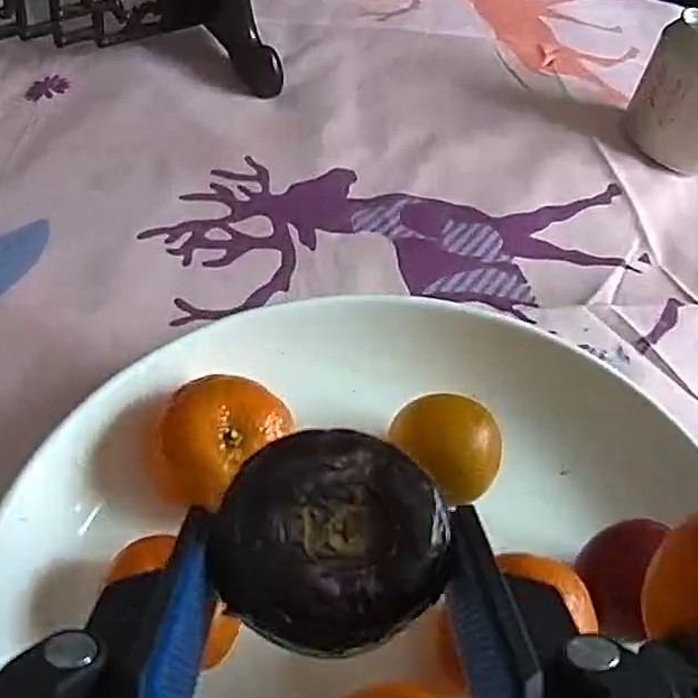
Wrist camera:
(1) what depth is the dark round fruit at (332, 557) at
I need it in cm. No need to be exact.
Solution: That's 11cm.
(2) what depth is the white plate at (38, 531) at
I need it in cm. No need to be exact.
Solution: That's 18cm.
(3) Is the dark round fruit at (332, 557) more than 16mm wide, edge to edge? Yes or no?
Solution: Yes.
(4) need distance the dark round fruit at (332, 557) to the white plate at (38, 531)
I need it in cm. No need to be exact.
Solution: It's about 11cm.
